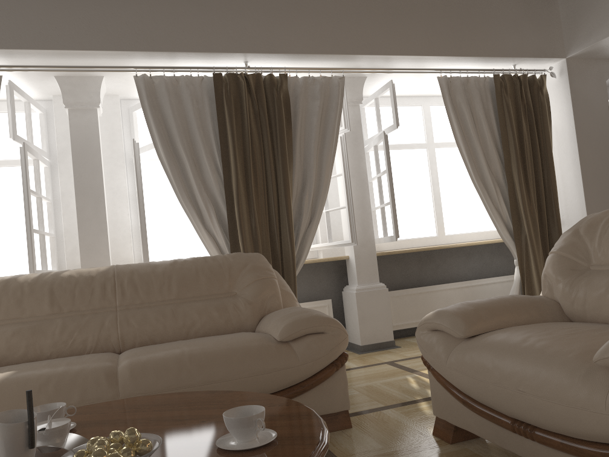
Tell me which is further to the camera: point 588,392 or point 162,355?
point 162,355

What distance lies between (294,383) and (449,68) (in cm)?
323

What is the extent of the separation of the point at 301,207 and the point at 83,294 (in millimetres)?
1723

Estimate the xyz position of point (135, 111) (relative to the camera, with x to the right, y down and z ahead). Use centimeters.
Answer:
(-140, -97, 443)

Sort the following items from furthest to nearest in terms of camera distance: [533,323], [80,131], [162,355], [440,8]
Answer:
1. [440,8]
2. [80,131]
3. [162,355]
4. [533,323]

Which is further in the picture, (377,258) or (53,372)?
(377,258)

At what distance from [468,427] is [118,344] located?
1.72 m

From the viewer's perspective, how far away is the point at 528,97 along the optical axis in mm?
4630

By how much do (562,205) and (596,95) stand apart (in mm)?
1000

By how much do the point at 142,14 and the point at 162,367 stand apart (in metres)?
2.45

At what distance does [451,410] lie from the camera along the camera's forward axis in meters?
2.20

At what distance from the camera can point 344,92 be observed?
4.39 meters

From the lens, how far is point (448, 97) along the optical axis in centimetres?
444

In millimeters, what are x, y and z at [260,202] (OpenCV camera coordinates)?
(-315, -185, 3850)

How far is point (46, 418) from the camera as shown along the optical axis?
60.4 inches

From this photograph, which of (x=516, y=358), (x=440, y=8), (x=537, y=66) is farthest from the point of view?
(x=537, y=66)

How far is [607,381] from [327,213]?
10.6 ft

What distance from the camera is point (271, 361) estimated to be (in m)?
2.43

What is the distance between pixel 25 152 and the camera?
3.59m

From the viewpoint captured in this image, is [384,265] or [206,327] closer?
[206,327]

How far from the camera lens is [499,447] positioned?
2118 millimetres

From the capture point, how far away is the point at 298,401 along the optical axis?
98.1 inches

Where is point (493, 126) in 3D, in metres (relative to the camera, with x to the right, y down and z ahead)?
(1.62, -0.87, 4.57)
